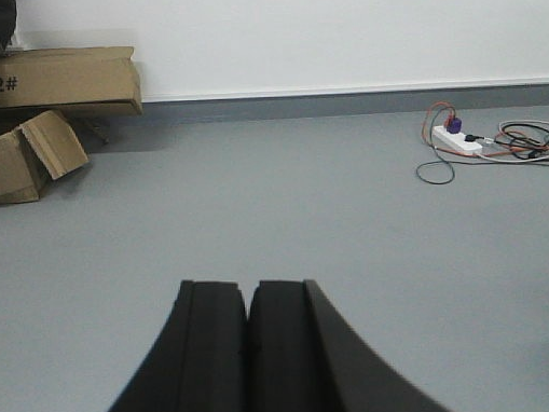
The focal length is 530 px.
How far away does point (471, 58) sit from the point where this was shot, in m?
2.27 m

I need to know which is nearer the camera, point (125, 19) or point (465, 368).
point (465, 368)

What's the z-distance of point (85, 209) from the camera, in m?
1.75 m

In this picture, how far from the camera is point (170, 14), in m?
2.01 m

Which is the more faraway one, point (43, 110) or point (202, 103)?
point (202, 103)

